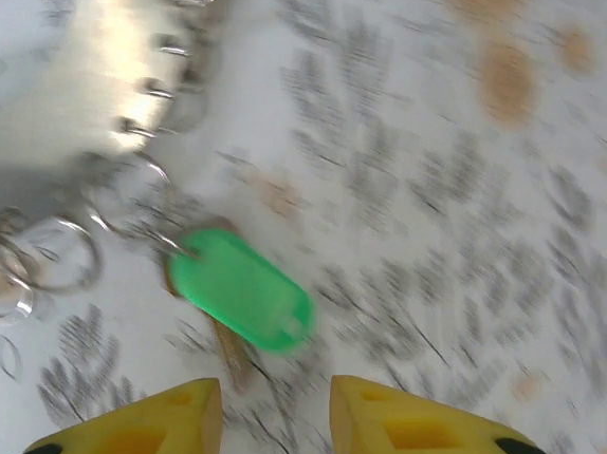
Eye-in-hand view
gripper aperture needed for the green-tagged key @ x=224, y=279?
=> Close to 0.8 inches.
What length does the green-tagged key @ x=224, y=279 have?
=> It's about 1.9 inches long.
